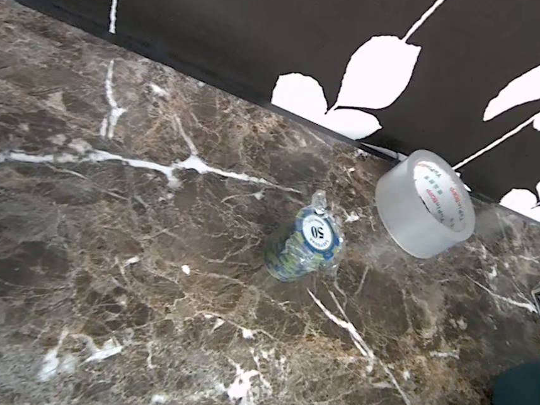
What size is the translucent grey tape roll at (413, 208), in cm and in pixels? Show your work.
Physical size ≈ 9.3 cm
Opposite edges: (399, 163), (448, 247)
Apparent size = sqrt((448 - 399)^2 + (247 - 163)^2) = 97 px
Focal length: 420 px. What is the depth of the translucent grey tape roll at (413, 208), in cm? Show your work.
Distance = focal length * physical size / apparent size = 420 * 9.3 / 97 = 40.3 cm
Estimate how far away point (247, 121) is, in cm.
39.0
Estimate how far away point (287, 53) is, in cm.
40.5
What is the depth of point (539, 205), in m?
0.647
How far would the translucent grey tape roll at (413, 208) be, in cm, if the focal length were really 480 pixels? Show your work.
Distance = focal length * physical size / apparent size = 480 * 9.3 / 97 = 46.0 cm
